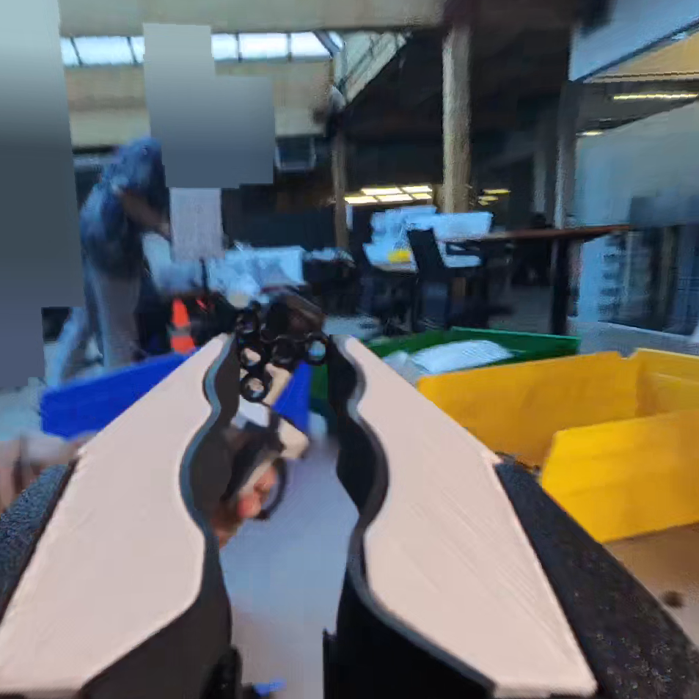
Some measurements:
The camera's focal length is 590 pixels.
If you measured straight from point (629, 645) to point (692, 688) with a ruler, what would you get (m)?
0.007
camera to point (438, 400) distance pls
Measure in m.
0.617
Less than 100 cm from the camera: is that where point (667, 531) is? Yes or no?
Yes
